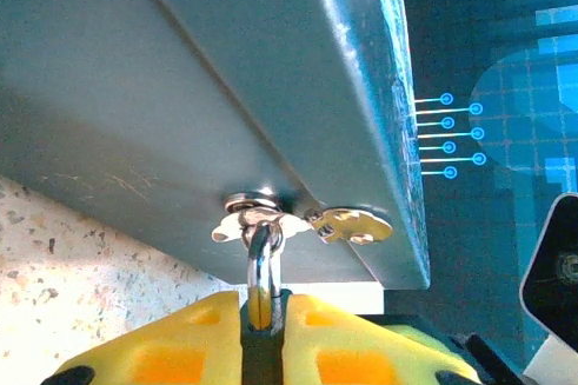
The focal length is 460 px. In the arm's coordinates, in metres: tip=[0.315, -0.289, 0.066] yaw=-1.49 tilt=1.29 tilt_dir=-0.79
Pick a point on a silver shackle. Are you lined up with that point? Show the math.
Silver shackle: at (259, 276)
Where the gripper would land if lowered straight down: (56, 304)
Error right in the picture ≈ -0.011 m (measured parallel to the ground, though from here the point appears right of the landing spot)
Error up in the picture ≈ 0.010 m
Picture right, in the arm's axes = (cos(yaw), sin(yaw)) = (cos(-1.49), sin(-1.49)) = (0.081, -0.997)
Picture up, in the arm's axes = (-sin(yaw), cos(yaw)) = (0.997, 0.081)
Move = error right · picture right + error up · picture up = -0.011 · (0.081, -0.997) + 0.010 · (0.997, 0.081) = (0.009, 0.012) m
Goal = tip + move = (0.315, -0.289) + (0.009, 0.012) = (0.324, -0.277) m
Distance to move = √(0.009² + 0.012²) = 0.015 m
Lined up (within 0.02 m)? 0.015 < 0.02, so yes
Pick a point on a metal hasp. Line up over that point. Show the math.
Metal hasp: at (254, 208)
Where the gripper would land if lowered straight down: (56, 304)
Error right in the picture ≈ -0.008 m (measured parallel to the ground, though from here the point appears right of the landing spot)
Error up in the picture ≈ 0.022 m
Picture right, in the arm's axes = (cos(yaw), sin(yaw)) = (cos(-1.49), sin(-1.49)) = (0.081, -0.997)
Picture up, in the arm's axes = (-sin(yaw), cos(yaw)) = (0.997, 0.081)
Move = error right · picture right + error up · picture up = -0.008 · (0.081, -0.997) + 0.022 · (0.997, 0.081) = (0.021, 0.010) m
Goal = tip + move = (0.315, -0.289) + (0.021, 0.010) = (0.336, -0.279) m
Distance to move = √(0.021² + 0.010²) = 0.023 m
Lined up before moving (within 0.02 m)? 0.023 ≥ 0.02, so no
